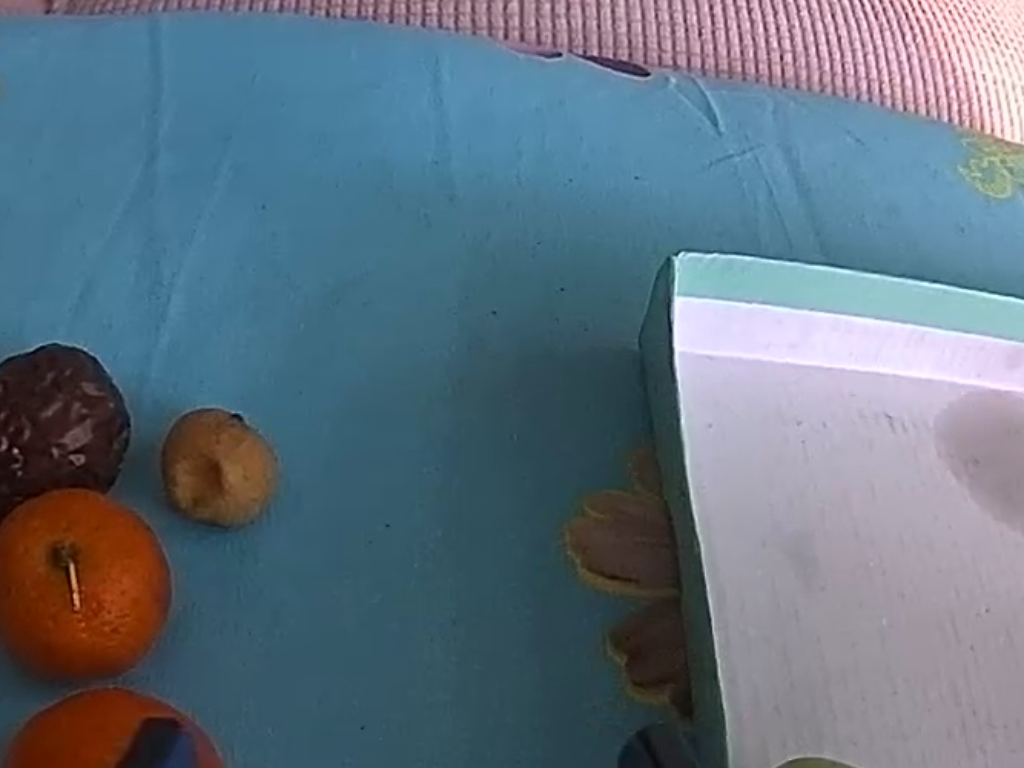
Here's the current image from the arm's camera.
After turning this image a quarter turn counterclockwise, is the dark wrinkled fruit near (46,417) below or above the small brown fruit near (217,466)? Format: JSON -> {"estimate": "below"}
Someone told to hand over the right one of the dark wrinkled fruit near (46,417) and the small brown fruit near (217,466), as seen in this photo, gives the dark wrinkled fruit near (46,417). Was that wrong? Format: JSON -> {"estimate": "yes"}
